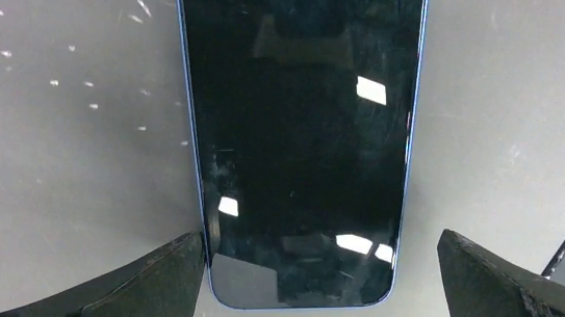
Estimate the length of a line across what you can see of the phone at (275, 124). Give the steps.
Real size ≈ 7.1 cm
Endpoints: (194, 124), (413, 124)
Apparent size = 413 - 194 = 219 px
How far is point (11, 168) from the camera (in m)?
0.135
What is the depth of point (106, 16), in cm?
11.9
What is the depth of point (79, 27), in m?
0.119
